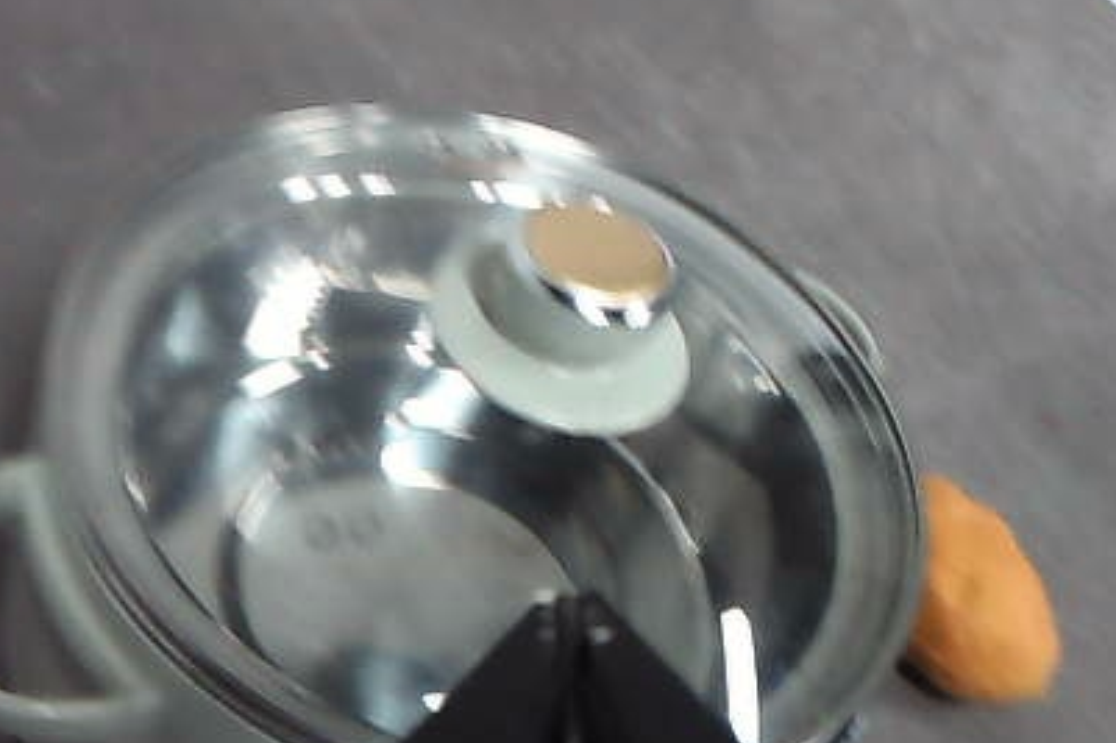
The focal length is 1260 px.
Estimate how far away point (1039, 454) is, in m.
0.633
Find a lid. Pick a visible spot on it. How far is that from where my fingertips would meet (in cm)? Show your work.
Where the fingertips would meet: at (571, 635), depth ≈ 13.3 cm
Lid: at (399, 379), depth ≈ 43.6 cm
Ahead = object depth − fingertip depth = 43.6 − 13.3 = 30.3 cm
Right of the fingertips ≈ -6.0 cm
Down from the fingertips ≈ -2.7 cm
Straight-line distance = √(ahead² + right² + down²) = √(30.3² + (-6.0)² + (-2.7)²) = 31.0 cm
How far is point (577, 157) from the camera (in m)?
0.425
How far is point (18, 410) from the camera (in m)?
0.451
